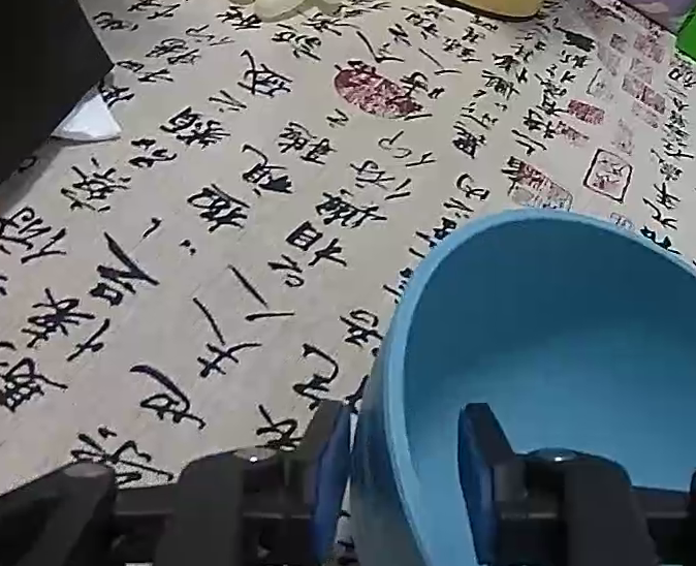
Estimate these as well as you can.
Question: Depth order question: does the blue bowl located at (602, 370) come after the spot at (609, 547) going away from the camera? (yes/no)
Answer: yes

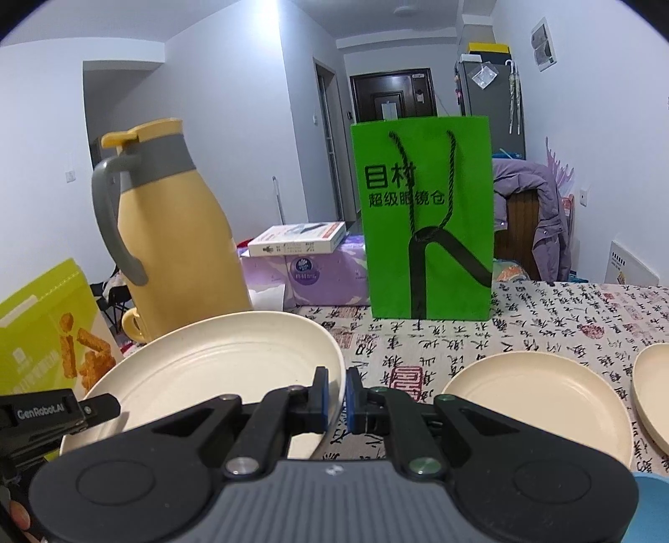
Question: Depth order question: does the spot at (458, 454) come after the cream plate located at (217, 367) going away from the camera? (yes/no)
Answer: no

